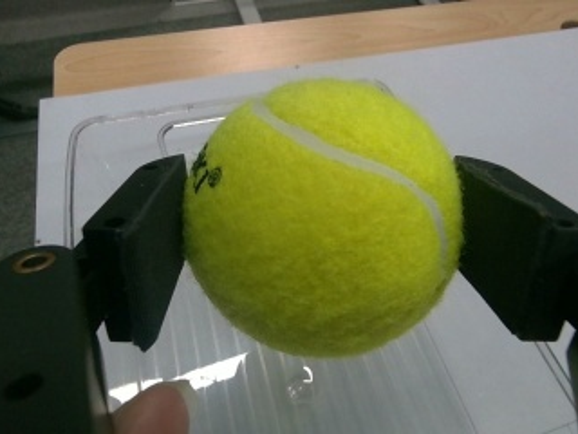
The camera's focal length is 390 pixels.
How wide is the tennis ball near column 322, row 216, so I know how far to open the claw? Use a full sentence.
To grasp the tennis ball near column 322, row 216, the gripper must open about 6.6 cm.
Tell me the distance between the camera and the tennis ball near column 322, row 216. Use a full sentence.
The range from the camera to the tennis ball near column 322, row 216 is 7.9 cm.
